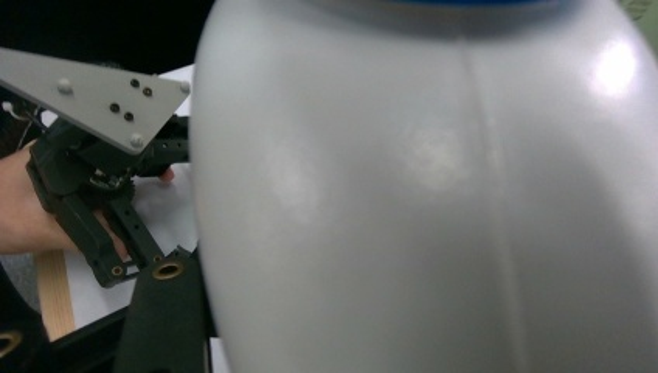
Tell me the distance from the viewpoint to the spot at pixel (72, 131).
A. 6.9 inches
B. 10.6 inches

A

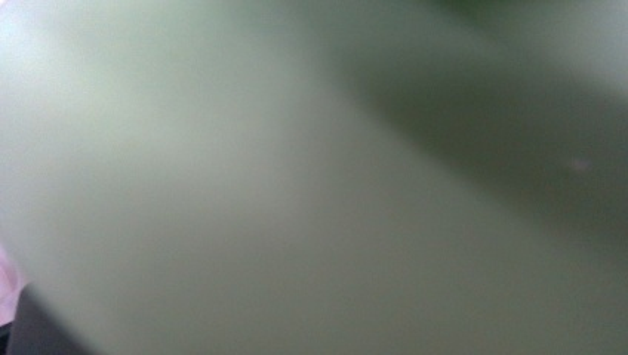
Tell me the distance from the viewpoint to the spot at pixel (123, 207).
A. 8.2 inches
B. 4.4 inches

A

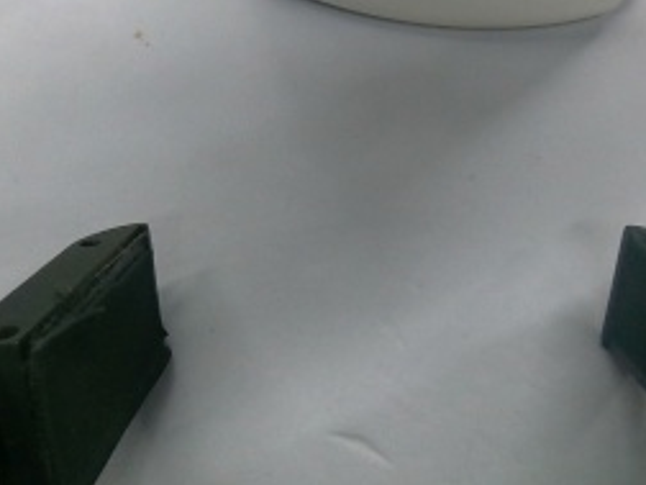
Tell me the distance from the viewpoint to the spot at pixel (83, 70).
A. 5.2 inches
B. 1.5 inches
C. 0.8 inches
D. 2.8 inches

A

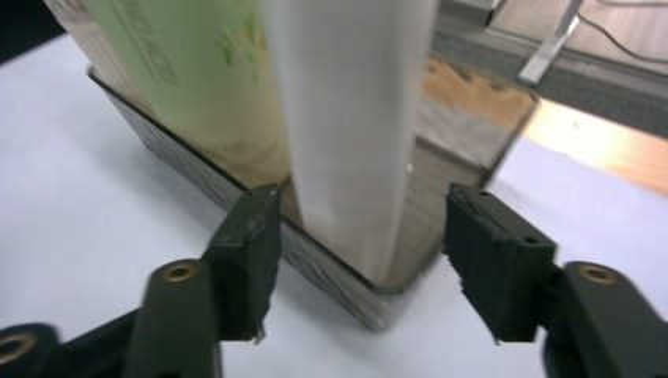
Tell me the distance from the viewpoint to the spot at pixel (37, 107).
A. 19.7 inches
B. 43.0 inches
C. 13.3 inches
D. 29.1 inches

C

